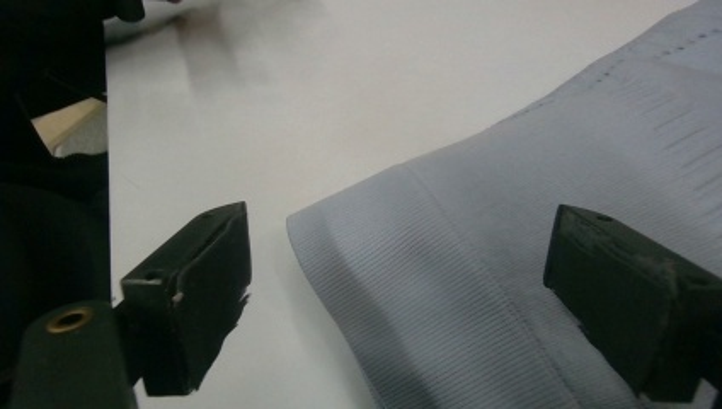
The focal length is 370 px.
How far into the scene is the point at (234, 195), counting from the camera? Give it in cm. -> 21.5cm
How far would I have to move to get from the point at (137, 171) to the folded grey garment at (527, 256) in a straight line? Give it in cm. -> 23.7cm
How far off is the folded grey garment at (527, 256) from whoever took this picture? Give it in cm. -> 13.7cm
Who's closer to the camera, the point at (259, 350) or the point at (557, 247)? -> The point at (557, 247)
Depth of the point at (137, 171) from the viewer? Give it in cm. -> 24.2cm
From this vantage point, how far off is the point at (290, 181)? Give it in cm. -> 21.3cm
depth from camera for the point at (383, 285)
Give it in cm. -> 14.3cm
